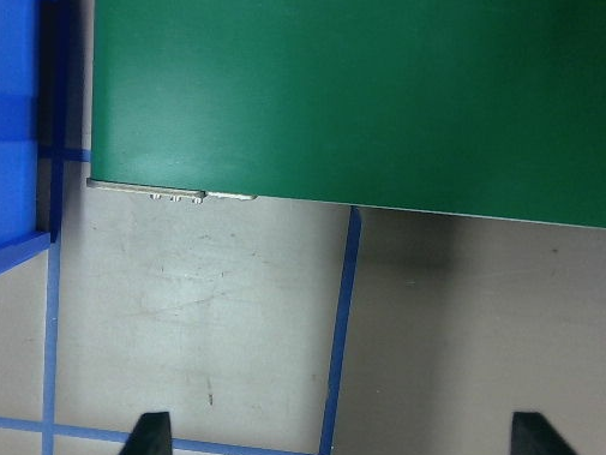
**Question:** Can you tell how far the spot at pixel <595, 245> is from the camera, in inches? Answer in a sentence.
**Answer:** Along the camera's viewing axis, the spot at pixel <595, 245> is 17.3 in out.

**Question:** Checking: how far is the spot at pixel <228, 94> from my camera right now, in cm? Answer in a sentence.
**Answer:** The range from the camera to the spot at pixel <228, 94> is 35.8 cm.

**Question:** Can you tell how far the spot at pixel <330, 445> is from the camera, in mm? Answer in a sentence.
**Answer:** The spot at pixel <330, 445> lies at roughly 477 mm from the camera.

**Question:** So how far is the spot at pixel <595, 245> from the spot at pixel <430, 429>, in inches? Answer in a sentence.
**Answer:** Measured in 3D, the distance from the spot at pixel <595, 245> to the spot at pixel <430, 429> is 8.0 in.

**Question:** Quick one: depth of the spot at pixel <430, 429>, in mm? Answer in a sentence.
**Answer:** In camera coordinates, the spot at pixel <430, 429> has a depth of 472 mm.

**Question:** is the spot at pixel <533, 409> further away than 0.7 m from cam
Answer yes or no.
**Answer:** No

